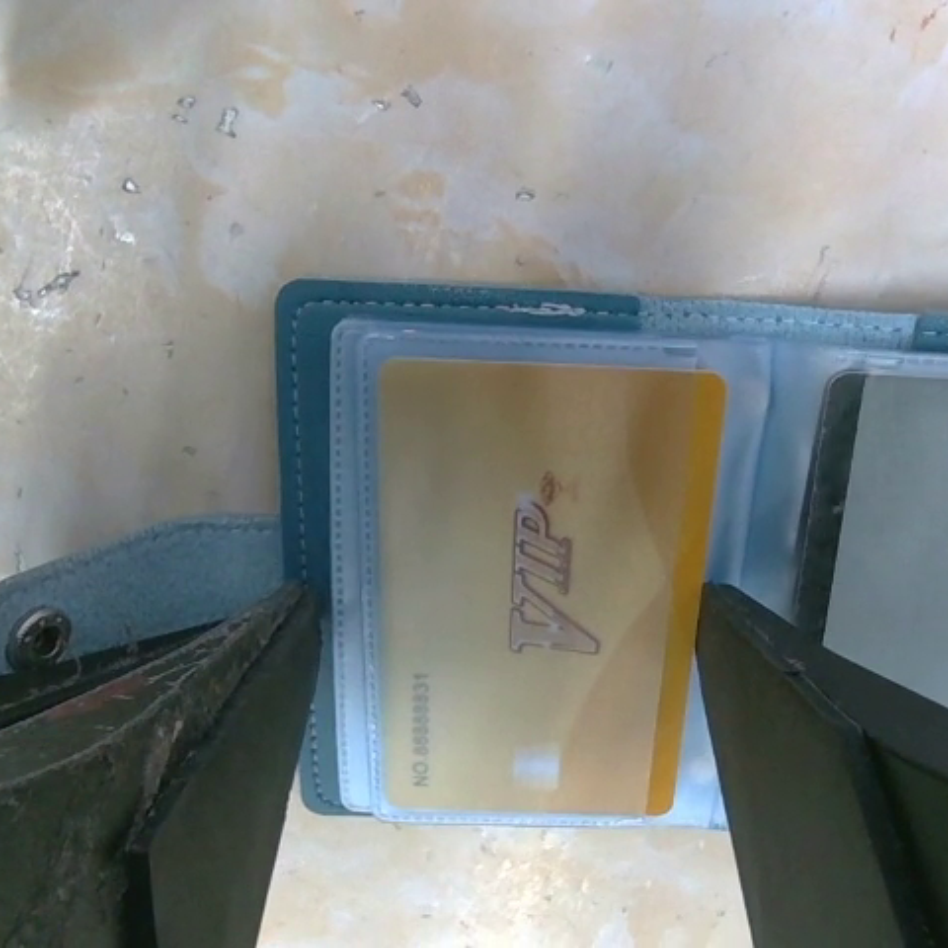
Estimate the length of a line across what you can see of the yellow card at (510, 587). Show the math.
Physical size ≈ 5.4 cm
Edges: (379, 583), (699, 593)
Size in pixels = √((699 - 379)² + (593 - 583)²) = 320 px
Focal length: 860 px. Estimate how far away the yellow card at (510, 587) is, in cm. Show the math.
Distance = focal length · physical size / size in pixels = 860 · 5.4 / 320 = 14.5 cm
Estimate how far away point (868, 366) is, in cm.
13.5
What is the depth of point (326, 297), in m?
0.137
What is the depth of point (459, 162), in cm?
13.2
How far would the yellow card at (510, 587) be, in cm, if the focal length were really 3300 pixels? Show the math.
Distance = focal length · physical size / size in pixels = 3300 · 5.4 / 320 = 55.7 cm
